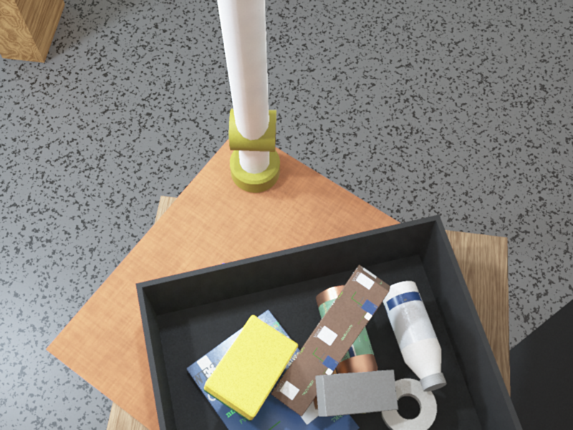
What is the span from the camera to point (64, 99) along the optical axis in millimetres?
1905

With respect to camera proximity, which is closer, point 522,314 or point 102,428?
point 102,428

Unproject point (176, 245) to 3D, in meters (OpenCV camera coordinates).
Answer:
(-0.161, 0.045, 0.993)

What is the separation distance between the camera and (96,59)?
1968 millimetres

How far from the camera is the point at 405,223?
88.1 cm

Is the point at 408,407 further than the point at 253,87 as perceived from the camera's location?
Yes

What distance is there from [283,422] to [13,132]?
4.359ft

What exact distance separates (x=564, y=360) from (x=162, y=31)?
142.5cm

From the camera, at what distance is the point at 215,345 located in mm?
926

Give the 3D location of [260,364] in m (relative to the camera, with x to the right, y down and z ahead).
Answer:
(-0.031, 0.178, 0.806)

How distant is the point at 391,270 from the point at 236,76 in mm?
387

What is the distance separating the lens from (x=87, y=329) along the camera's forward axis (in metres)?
0.94

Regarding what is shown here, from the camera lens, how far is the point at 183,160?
1826 mm

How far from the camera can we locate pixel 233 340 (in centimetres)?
91.4

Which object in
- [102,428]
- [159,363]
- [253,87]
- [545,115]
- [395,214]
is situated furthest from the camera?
[545,115]

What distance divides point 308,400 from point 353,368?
0.08 metres

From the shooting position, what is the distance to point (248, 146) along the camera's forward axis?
0.93 meters
